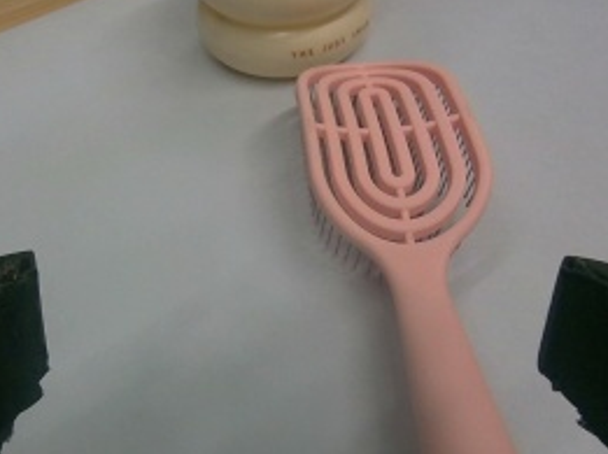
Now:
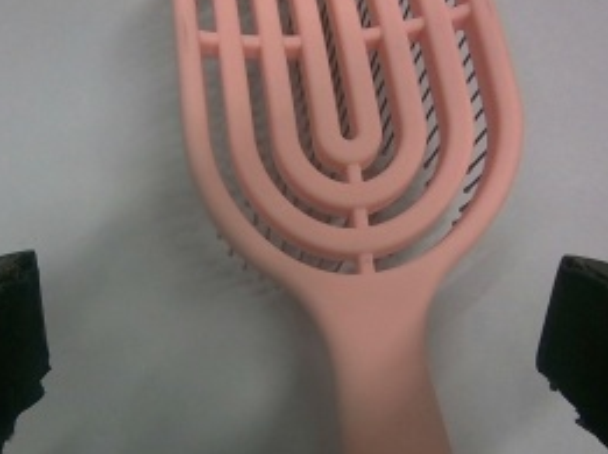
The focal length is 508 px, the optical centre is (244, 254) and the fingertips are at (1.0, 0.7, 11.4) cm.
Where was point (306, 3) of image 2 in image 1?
[370, 114]
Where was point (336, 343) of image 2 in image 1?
[395, 279]
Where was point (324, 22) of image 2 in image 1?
[380, 123]
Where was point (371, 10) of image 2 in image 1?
[406, 118]
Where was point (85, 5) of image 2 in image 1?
[233, 121]
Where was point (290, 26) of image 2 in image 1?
[361, 124]
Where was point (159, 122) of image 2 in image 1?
[278, 184]
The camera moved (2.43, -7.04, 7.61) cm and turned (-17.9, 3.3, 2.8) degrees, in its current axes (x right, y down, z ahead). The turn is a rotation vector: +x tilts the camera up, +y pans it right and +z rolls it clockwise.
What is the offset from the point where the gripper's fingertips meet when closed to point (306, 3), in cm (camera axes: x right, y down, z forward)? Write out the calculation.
In image 1: (370, 114)
Lens distortion: small
Without the rotation = (370, 114) rotated by (17.9, -3.3, -2.8) degrees = (344, -83)
Disparity in y = -83 - 3 = -86 px
Pixels from centre = -83 - 254 = -337 px
Depth = (focal length * move down - pixels from centre * move ahead) / disparity = (508 * (-7.04) - (-337) * 7.61) / (-86) = (-3576.32 - (-2564.57)) / (-86) = -1011.75 / (-86) = 11.8 cm
Right of the camera = (x - centre x) * depth / focal length = (306 - 244) * 11.8 / 508 = 1.4 cm
Down from the camera = (y - centre y) * depth / focal length = (3 - 254) * 11.8 / 508 = -5.8 cm
Offset = (right, down, depth) - fingertips = (1.4, -5.8, 11.8) - (1.0, 0.7, 11.4) = (0.4, -6.5, 0.4) cm
Between the fingers? no
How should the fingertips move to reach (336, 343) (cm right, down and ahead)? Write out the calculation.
In image 1: (395, 279)
Lens distortion: small
Without the rotation = (395, 279) rotated by (17.9, -3.3, -2.8) degrees = (365, 111)
Disparity in y = 111 - 343 = -232 px
Pixels from centre = 111 - 254 = -143 px
Depth = (focal length * move down - pixels from centre * move ahead) / disparity = (508 * (-7.04) - (-143) * 7.61) / (-232) = (-3576.32 - (-1088.23)) / (-232) = -2488.09 / (-232) = 10.7 cm
Right of the camera = (x - centre x) * depth / focal length = (336 - 244) * 10.7 / 508 = 1.9 cm
Down from the camera = (y - centre y) * depth / focal length = (343 - 254) * 10.7 / 508 = 1.9 cm
Offset = (right, down, depth) - fingertips = (1.9, 1.9, 10.7) - (1.0, 0.7, 11.4) = (0.9, 1.2, -0.7) cm
Between the fingers? yes
